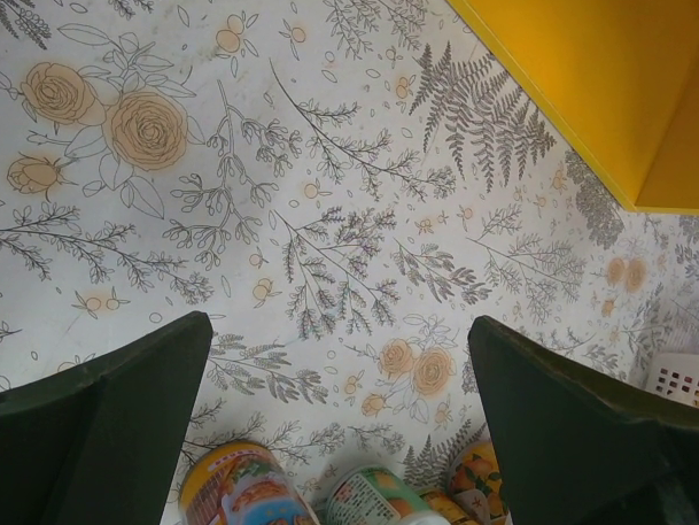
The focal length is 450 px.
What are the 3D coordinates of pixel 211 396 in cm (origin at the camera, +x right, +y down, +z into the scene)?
(-8.3, 8.0, 26.5)

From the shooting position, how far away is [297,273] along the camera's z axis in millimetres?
281

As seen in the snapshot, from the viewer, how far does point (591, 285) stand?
446 mm

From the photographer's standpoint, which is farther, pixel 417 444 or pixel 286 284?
pixel 417 444

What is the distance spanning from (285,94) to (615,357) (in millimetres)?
455

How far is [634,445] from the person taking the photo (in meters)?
0.063

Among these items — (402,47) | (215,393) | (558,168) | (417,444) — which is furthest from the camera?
(558,168)

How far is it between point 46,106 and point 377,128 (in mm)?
183

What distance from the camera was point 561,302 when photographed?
0.425 m

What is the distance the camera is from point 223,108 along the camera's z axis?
0.243m

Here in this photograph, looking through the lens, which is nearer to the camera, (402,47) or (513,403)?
(513,403)

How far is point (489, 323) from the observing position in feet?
0.433

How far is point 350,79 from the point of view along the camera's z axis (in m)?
0.279

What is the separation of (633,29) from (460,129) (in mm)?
211

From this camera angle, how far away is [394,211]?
311mm

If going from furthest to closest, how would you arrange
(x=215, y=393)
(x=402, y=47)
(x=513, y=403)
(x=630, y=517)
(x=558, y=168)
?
1. (x=558, y=168)
2. (x=402, y=47)
3. (x=215, y=393)
4. (x=513, y=403)
5. (x=630, y=517)

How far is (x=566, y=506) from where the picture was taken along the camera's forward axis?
82mm

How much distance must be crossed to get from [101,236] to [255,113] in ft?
0.346

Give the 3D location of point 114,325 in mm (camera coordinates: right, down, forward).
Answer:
(-124, 33, 232)

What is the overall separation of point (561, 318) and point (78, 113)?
41.9cm

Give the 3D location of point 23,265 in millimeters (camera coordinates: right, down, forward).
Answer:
(-155, 2, 208)

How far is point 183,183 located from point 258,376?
4.91 inches

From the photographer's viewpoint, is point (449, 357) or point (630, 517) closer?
point (630, 517)
